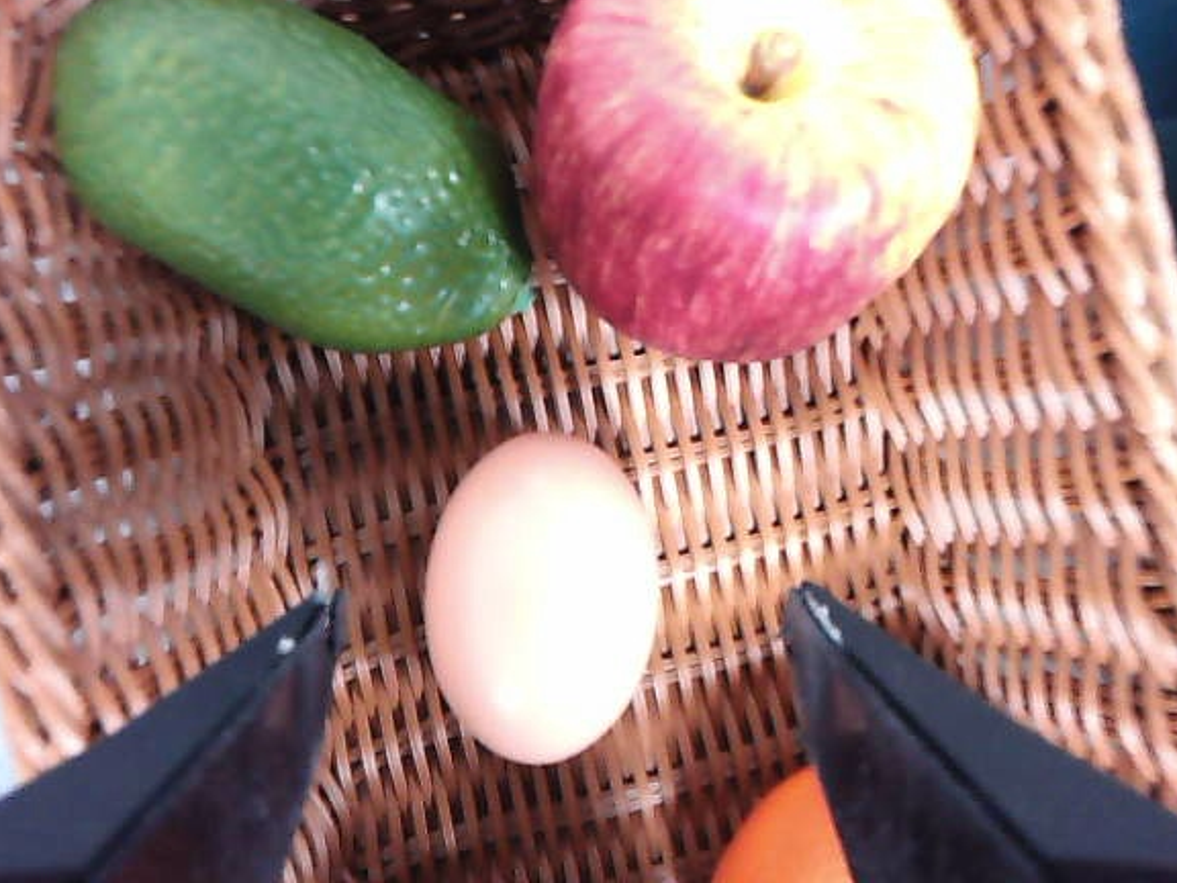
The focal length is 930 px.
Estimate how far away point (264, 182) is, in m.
0.141
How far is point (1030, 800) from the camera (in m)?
0.077
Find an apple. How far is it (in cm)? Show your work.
Pixel: (755, 137)
Edge pixels: (536, 132), (975, 132)
Apparent size = 975 − 536 = 439 px
Physical size ≈ 6.5 cm
Depth = focal length × physical size / apparent size = 930 × 6.5 / 439 = 13.8 cm
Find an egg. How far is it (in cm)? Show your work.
Pixel: (540, 575)
Edge pixels: (525, 761), (557, 435)
Apparent size = √((557 − 525)² + (761 − 435)²) = 328 px
Physical size ≈ 5.8 cm
Depth = focal length × physical size / apparent size = 930 × 5.8 / 328 = 16.4 cm
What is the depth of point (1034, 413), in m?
0.171
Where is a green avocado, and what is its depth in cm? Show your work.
Pixel: (242, 135)
Edge pixels: (223, 296), (367, 41)
Apparent size = √((367 − 223)² + (296 − 41)²) = 293 px
Physical size ≈ 4.7 cm
Depth = focal length × physical size / apparent size = 930 × 4.7 / 293 = 14.9 cm
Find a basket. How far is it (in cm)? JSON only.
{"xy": [977, 462], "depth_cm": 18.3}
